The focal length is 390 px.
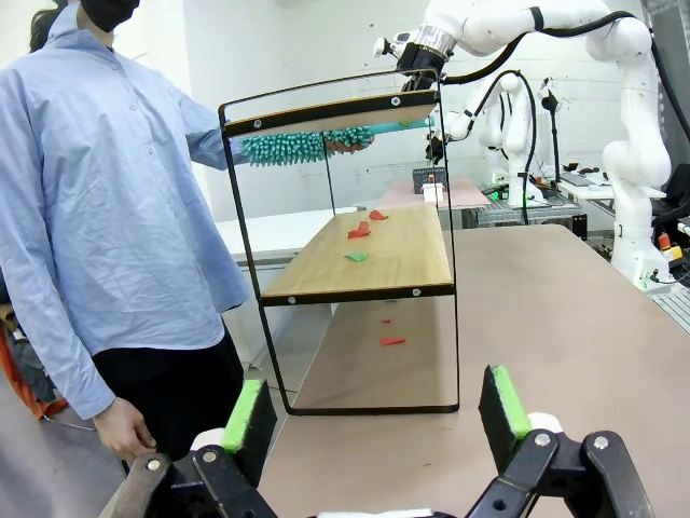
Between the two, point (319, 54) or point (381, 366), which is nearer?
point (381, 366)

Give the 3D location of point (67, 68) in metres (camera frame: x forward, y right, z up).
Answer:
(0.434, -0.424, 0.300)

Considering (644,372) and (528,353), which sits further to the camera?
(528,353)

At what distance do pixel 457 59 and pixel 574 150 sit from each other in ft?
4.589

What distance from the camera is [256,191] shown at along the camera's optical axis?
99.38 inches

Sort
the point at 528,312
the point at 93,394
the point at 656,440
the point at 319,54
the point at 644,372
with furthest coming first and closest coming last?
the point at 319,54, the point at 528,312, the point at 93,394, the point at 644,372, the point at 656,440

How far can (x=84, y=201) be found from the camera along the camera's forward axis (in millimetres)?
467

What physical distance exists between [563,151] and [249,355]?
3244mm

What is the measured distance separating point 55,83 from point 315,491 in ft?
2.054

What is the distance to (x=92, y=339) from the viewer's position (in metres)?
0.507

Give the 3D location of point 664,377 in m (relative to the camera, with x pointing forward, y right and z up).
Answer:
(0.370, 0.415, -0.145)

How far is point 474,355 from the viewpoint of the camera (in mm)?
519

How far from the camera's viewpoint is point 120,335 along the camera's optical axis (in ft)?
1.742

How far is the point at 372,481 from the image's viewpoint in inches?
13.31

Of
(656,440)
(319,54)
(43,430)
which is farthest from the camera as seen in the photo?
(319,54)

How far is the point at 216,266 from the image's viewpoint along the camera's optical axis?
73.6 centimetres

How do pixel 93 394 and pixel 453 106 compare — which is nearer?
pixel 93 394

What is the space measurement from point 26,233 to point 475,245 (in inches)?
37.66

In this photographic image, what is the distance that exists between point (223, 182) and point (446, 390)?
1944mm

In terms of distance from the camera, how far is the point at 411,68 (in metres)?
0.715

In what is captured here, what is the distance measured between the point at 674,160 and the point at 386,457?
13.713 feet

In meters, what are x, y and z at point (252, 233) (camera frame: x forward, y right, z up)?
(1.499, -0.361, 0.123)

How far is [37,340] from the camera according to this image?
39.7 centimetres
